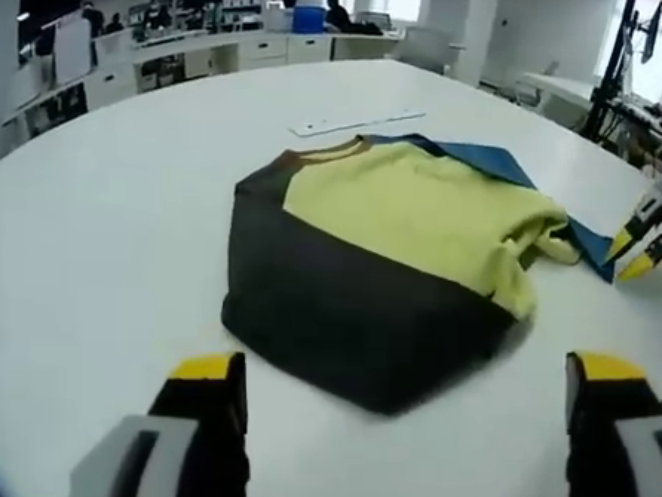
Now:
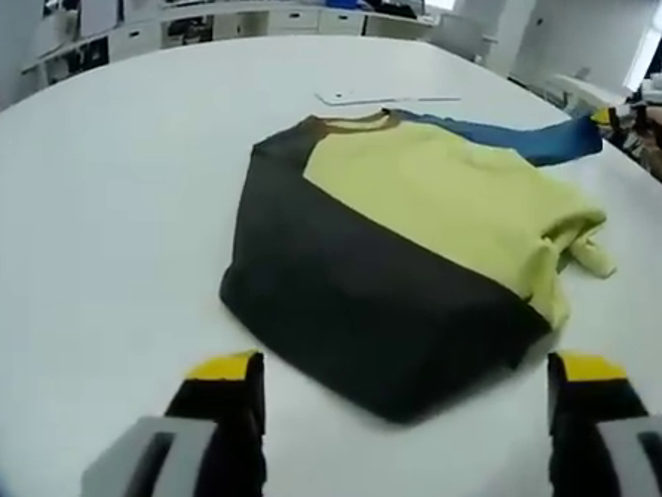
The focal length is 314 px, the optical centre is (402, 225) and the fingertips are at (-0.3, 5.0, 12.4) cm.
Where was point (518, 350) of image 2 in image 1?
[490, 342]
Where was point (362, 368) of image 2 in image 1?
[349, 370]
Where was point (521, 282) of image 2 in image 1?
[482, 281]
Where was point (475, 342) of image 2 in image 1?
[446, 338]
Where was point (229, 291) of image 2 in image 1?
[229, 316]
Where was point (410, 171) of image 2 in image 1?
[380, 191]
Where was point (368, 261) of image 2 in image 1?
[346, 278]
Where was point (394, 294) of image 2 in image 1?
[370, 304]
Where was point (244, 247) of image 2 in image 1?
[237, 277]
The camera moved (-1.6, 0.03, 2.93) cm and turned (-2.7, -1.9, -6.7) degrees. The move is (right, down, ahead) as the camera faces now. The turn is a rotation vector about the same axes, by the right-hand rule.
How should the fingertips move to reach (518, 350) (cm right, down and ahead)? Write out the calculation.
Same point in image 1: (490, 342)
Lens distortion: too large to triangulate
Depth ≈ 18.0 cm
Right of the camera ≈ 7.5 cm
Down from the camera ≈ 8.0 cm
Offset = (right, down, depth) - fingertips = (7.5, 8.0, 18.0) - (-0.3, 5.0, 12.4) = (7.8, 3.0, 5.6) cm
Between the fingers? no
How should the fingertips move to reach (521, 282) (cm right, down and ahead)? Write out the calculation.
Same point in image 1: (482, 281)
Lens distortion: too large to triangulate
Depth ≈ 18.7 cm
Right of the camera ≈ 7.6 cm
Down from the camera ≈ 3.6 cm
Offset = (right, down, depth) - fingertips = (7.6, 3.6, 18.7) - (-0.3, 5.0, 12.4) = (7.9, -1.4, 6.3) cm
Between the fingers? no
